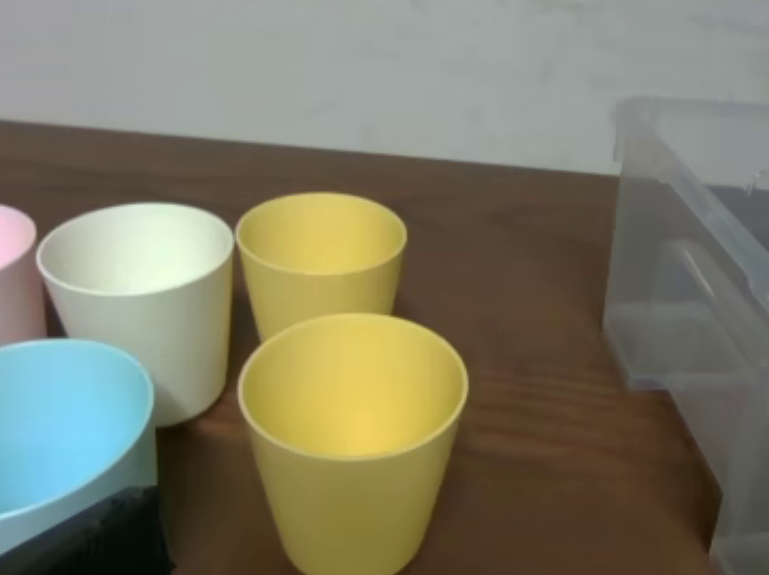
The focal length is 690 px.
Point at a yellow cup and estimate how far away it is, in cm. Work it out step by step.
Pixel: (354, 386)
Opposite edges: (332, 316), (404, 566)
Span in pixels = sqrt((404 - 332)^2 + (566 - 316)^2) = 260 px
Real span: about 9.9 cm
Depth = focal length * real span / span in pixels = 690 * 9.9 / 260 = 26.3 cm
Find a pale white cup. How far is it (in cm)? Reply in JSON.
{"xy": [135, 260], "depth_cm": 32.5}
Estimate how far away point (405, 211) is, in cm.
52.2
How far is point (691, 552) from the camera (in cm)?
29.1
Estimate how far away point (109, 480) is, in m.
0.198
